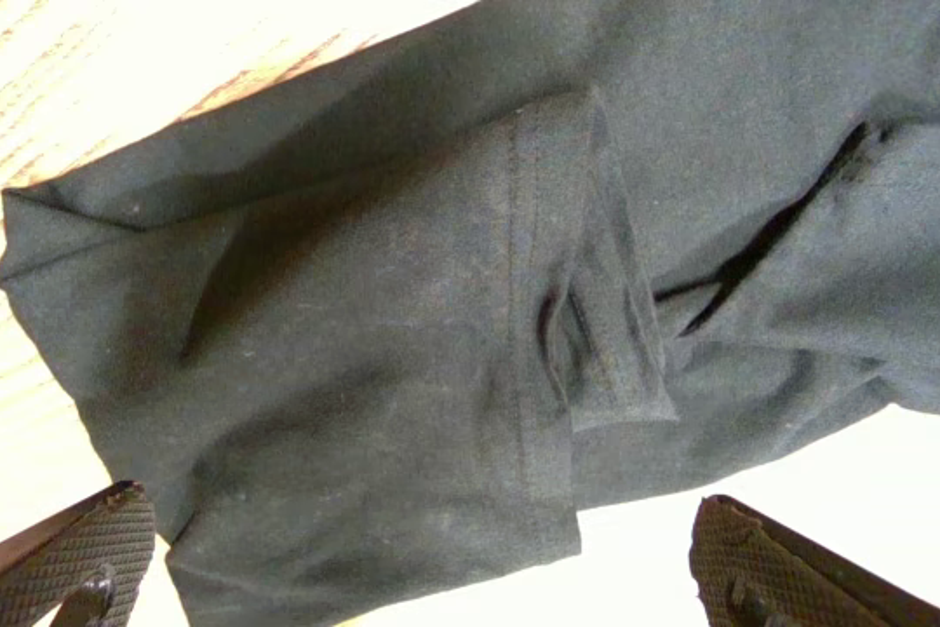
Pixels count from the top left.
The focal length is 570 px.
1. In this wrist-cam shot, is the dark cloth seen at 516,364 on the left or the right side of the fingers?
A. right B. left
A
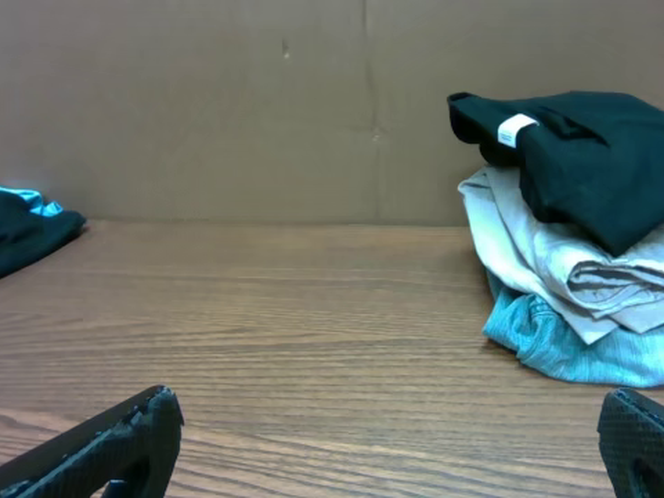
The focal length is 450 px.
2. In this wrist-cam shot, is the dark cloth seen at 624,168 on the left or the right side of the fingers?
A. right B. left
A
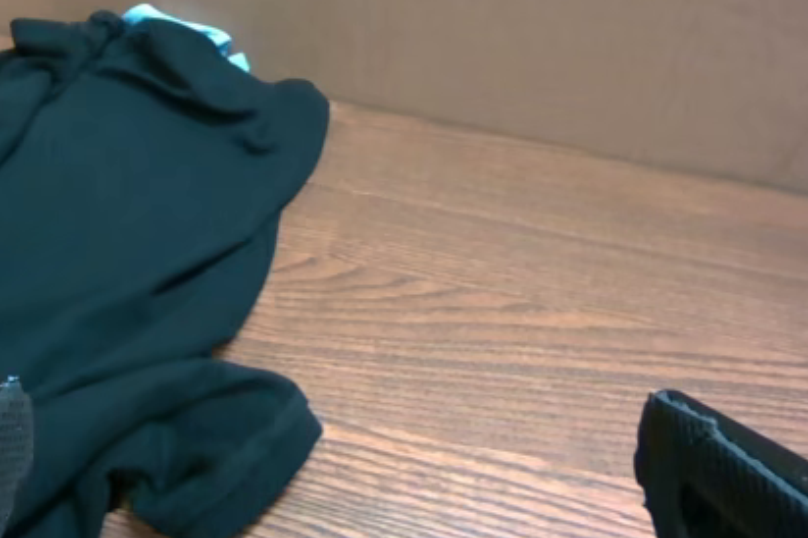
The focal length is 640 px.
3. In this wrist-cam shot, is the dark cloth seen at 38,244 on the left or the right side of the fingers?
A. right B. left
B
